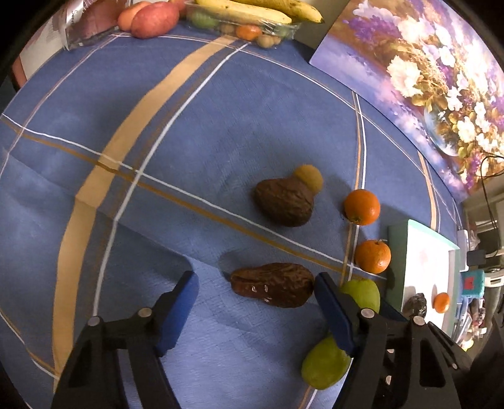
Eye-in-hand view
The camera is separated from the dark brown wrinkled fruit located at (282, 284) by 0.114m.
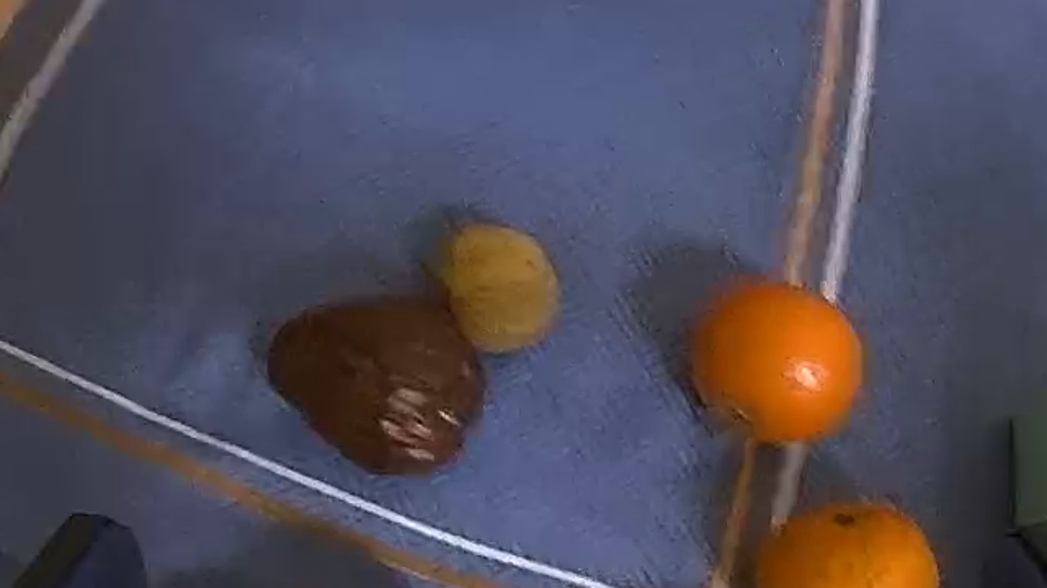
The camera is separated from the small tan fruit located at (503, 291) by 0.204m.
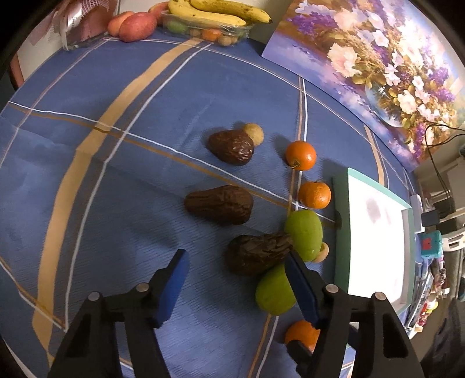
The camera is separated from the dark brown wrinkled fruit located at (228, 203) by 0.139m.
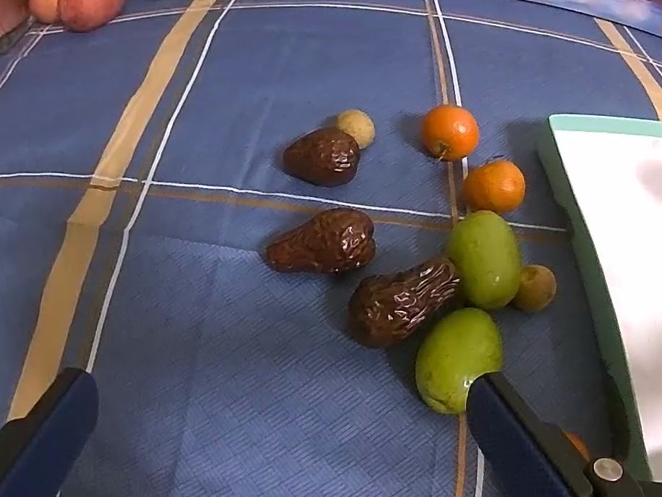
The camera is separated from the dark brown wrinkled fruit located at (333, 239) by 0.214m.
